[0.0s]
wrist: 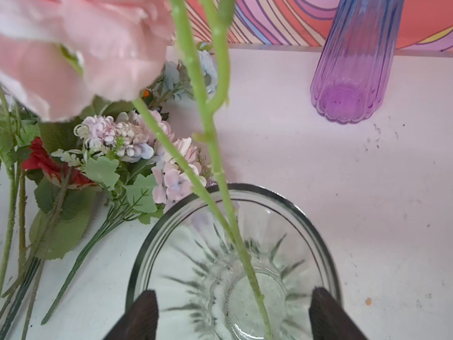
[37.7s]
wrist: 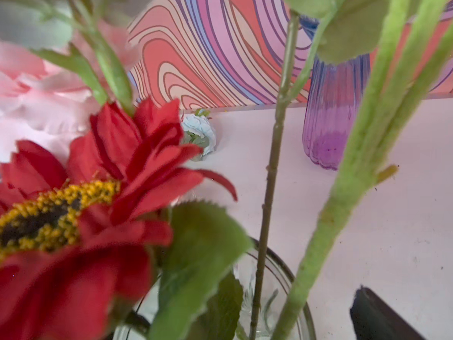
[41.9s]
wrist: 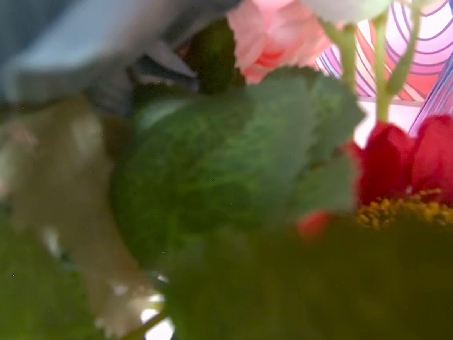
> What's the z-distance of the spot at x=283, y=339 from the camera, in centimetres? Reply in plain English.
The spot at x=283, y=339 appears at a camera distance of 5.1 cm.
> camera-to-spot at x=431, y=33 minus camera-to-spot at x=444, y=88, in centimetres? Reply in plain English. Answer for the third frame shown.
From the camera, the spot at x=431, y=33 is more distant than the spot at x=444, y=88 by 9.4 cm.
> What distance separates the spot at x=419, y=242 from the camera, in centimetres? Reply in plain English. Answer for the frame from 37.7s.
The distance from the camera to the spot at x=419, y=242 comes out to 31.3 cm.
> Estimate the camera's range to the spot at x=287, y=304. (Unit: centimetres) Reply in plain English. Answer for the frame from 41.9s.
As far as I can tell, the spot at x=287, y=304 is 5.3 cm from the camera.
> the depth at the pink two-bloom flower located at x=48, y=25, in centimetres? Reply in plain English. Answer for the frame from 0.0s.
The depth at the pink two-bloom flower located at x=48, y=25 is 6.4 cm.
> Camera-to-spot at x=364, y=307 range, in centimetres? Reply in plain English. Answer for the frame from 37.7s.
The camera is separated from the spot at x=364, y=307 by 8.9 cm.
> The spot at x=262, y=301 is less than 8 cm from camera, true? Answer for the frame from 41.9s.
Yes.
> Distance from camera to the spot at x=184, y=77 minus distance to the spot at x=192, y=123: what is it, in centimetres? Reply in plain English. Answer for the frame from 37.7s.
The additional distance from the camera to the spot at x=184, y=77, beyond the spot at x=192, y=123, is 11.4 cm.
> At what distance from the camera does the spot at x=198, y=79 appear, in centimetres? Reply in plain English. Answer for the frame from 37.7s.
The spot at x=198, y=79 appears at a camera distance of 57.6 cm.
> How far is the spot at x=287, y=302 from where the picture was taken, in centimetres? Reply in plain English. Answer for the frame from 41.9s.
The depth at the spot at x=287, y=302 is 5.3 cm.
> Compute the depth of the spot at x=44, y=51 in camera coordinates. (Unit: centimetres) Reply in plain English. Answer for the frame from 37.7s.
Along the camera's viewing axis, the spot at x=44, y=51 is 7.4 cm out.
